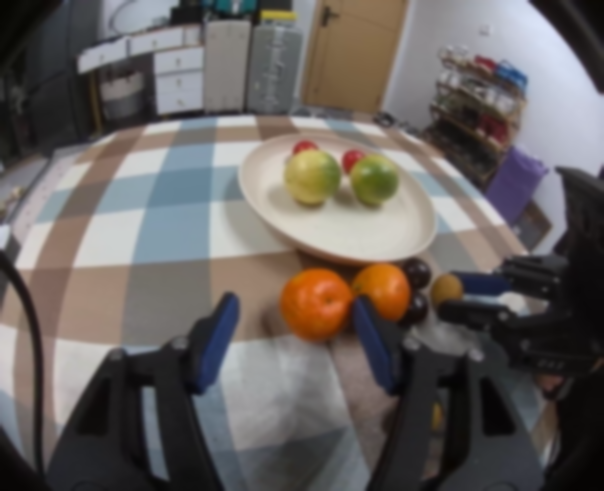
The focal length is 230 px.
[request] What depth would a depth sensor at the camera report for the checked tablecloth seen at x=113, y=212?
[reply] 180 mm
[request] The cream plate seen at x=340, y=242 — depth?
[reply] 184 mm
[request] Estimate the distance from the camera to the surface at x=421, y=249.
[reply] 167 mm
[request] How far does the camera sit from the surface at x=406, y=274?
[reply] 156 mm
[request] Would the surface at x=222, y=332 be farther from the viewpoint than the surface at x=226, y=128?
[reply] no
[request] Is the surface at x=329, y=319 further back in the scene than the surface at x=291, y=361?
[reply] no
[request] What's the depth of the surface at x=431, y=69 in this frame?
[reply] 1588 mm
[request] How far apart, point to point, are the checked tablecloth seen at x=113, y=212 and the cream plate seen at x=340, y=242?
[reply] 221 mm
